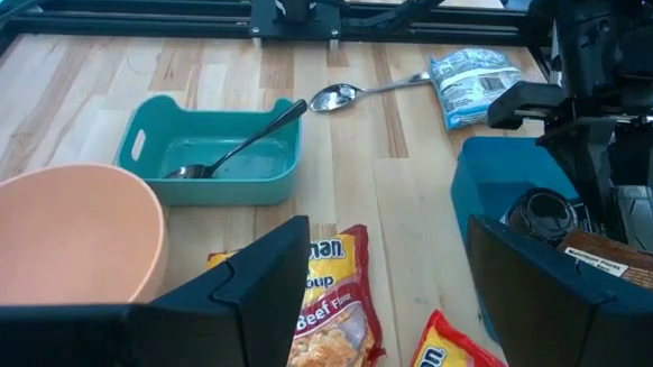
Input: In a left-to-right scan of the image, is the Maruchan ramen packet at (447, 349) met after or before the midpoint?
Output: after
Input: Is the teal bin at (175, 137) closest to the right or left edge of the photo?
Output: left
